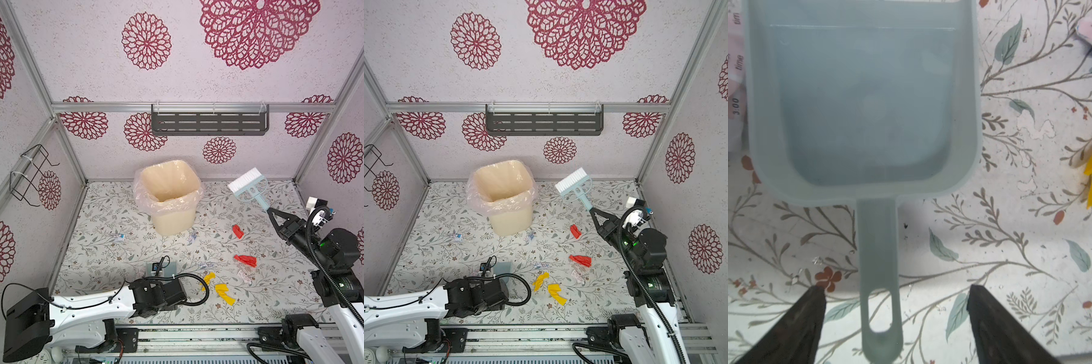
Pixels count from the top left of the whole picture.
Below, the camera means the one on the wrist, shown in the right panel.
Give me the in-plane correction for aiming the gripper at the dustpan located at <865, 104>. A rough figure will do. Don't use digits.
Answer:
left two centimetres and up seven centimetres
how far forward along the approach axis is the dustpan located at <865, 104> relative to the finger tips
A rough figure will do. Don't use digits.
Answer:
seven centimetres
